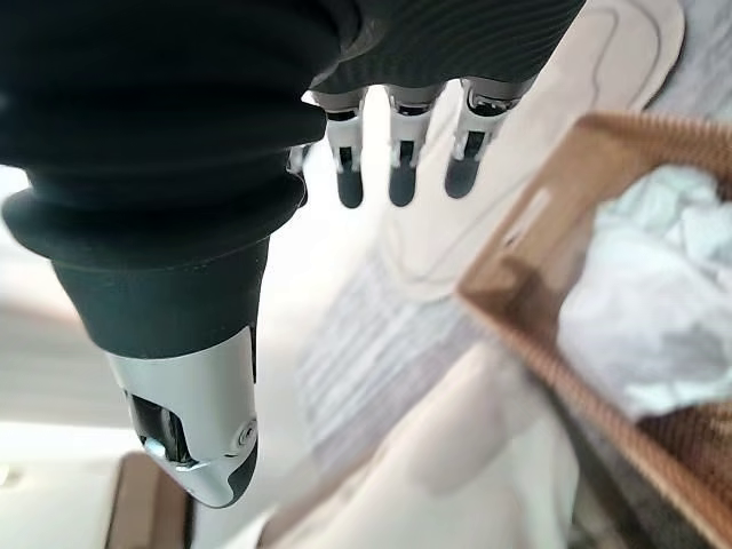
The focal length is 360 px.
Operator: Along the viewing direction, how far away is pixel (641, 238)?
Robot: About 393 millimeters.
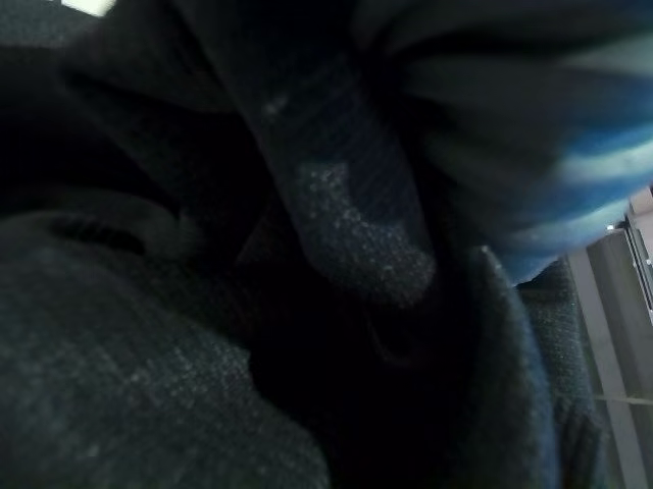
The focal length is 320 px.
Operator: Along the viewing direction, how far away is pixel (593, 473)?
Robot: About 66 millimeters.
